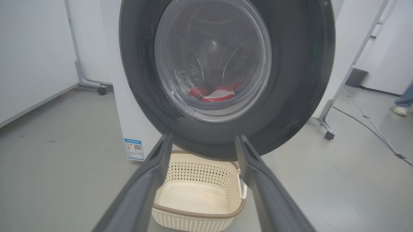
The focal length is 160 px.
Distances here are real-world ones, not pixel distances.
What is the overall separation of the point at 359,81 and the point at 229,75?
3398 millimetres

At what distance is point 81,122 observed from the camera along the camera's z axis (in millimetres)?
857

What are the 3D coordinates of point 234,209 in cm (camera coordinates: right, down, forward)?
(8.2, 25.9, 48.0)

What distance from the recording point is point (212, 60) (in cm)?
48.0

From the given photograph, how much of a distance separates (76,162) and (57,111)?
503 mm

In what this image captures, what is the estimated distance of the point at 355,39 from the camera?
86.8cm

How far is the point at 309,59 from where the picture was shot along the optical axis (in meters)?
0.25

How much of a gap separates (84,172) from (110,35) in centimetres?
51.4

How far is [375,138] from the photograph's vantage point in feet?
4.01

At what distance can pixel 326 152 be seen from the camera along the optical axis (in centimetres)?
95.6

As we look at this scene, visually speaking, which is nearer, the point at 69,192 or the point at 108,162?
the point at 69,192

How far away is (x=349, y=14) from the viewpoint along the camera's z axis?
2.633ft

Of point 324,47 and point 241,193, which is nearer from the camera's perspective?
point 324,47

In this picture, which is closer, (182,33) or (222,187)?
(182,33)

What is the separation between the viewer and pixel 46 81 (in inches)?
34.02

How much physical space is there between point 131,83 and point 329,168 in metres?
1.01

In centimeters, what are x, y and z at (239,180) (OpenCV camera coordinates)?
(10.2, 18.1, 50.6)

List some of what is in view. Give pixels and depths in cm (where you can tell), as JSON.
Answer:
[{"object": "door", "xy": [300, 81], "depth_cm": 26.7}, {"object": "cable", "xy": [369, 128]}]
